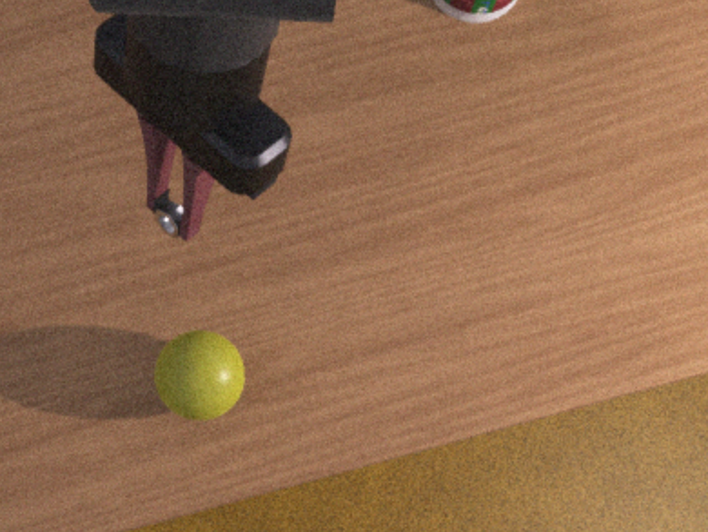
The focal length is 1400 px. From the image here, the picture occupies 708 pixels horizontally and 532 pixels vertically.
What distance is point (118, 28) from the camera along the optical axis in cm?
73.3

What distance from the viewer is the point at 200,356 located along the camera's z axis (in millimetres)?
848

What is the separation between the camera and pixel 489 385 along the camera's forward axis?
91.2cm

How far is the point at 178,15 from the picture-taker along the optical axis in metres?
0.63

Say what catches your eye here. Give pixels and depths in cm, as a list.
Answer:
- ball (198,374): 84.5 cm

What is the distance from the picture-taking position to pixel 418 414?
90.5 centimetres

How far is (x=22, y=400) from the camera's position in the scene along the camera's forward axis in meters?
0.89

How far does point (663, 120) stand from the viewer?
956 mm
